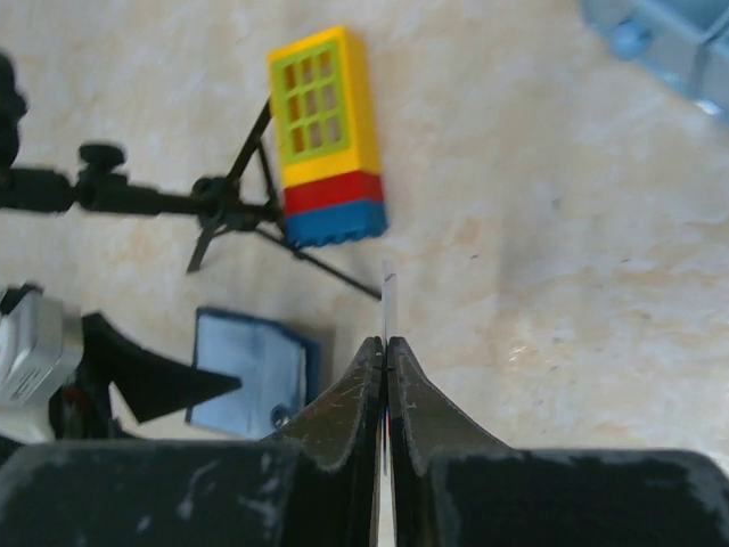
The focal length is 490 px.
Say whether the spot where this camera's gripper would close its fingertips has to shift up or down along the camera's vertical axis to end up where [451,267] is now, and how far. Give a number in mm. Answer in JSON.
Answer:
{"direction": "up", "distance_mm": 26}

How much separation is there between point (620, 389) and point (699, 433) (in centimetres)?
4.6

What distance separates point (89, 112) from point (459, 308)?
1.382ft

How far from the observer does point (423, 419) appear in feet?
0.274

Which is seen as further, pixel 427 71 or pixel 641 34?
pixel 427 71

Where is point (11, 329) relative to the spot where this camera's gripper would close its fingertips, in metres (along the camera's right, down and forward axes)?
(-0.166, 0.004, 0.084)

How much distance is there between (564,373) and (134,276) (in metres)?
0.393

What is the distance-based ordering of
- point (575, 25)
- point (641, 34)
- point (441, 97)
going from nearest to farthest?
point (641, 34), point (575, 25), point (441, 97)

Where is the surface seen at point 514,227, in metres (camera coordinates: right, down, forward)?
(0.095, -0.029, 0.305)

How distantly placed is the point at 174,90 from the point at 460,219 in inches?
11.39

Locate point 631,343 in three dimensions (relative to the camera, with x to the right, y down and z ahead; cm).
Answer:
(15.6, 4.1, 27.4)

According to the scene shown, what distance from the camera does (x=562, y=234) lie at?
291 mm

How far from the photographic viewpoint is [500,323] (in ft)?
1.023

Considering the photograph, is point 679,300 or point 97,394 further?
point 97,394

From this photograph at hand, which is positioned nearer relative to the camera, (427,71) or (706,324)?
(706,324)

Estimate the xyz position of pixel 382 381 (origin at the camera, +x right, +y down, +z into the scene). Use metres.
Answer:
(0.004, 0.023, 0.107)

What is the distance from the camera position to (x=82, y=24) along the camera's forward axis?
50.3 cm

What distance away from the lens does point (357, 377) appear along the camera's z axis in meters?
0.106

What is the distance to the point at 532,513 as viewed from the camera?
0.030 m

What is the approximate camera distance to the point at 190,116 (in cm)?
43.7

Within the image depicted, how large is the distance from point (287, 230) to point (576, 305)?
203 millimetres

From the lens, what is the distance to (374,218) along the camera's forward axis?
0.331m

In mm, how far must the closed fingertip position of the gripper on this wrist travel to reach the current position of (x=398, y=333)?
202

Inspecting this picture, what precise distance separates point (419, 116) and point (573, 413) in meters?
0.216

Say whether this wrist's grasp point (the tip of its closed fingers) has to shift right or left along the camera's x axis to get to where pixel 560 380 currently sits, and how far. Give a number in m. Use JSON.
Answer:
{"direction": "right", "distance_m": 0.114}

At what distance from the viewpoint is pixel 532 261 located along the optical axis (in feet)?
0.986

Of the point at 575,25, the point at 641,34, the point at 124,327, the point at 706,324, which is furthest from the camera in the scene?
the point at 124,327
